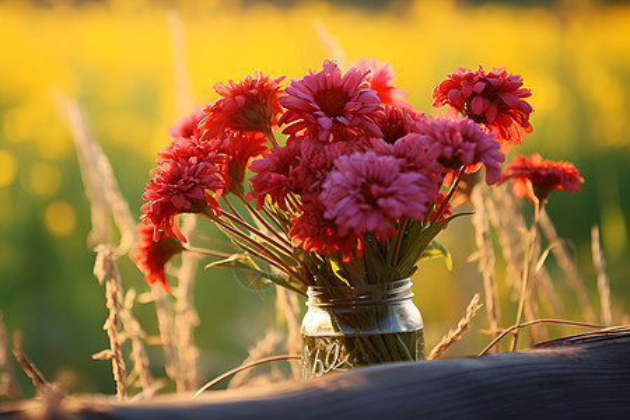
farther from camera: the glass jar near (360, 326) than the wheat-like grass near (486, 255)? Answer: no
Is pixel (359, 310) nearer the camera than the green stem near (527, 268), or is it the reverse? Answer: pixel (359, 310)
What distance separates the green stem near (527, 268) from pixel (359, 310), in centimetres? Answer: about 15.7 centimetres
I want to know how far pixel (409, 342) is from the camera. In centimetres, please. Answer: about 64.2 centimetres
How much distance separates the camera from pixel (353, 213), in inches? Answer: about 21.8 inches
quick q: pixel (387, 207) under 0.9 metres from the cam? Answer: yes
